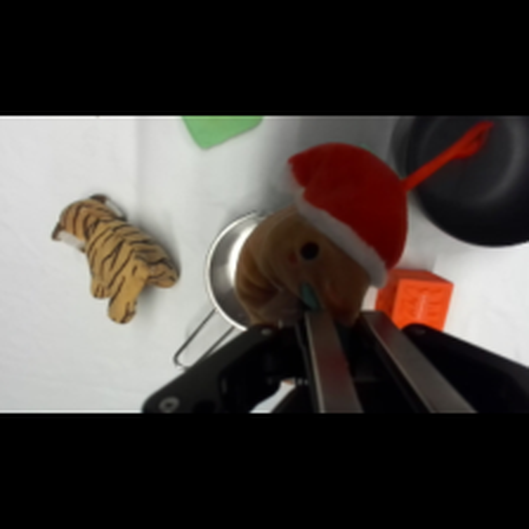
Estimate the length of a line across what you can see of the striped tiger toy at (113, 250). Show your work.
Real span ≈ 11.8 cm
Endpoints: (75, 203), (144, 290)
Span in the image = sqrt((144 - 75)^2 + (290 - 203)^2) = 111 px
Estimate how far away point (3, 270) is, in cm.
35.9
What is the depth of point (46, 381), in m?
0.394
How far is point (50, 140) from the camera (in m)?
0.321
